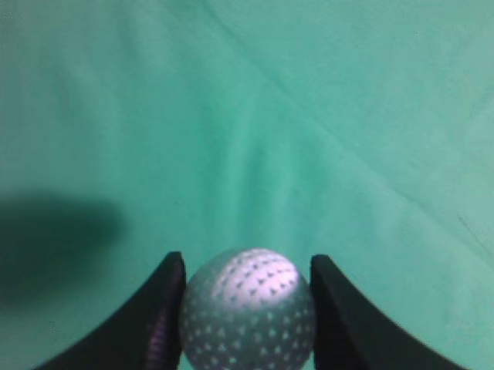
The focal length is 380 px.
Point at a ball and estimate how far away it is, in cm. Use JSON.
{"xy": [248, 319], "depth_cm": 9.9}
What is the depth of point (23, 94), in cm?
24.3
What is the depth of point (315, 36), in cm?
23.4
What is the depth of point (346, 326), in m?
0.080
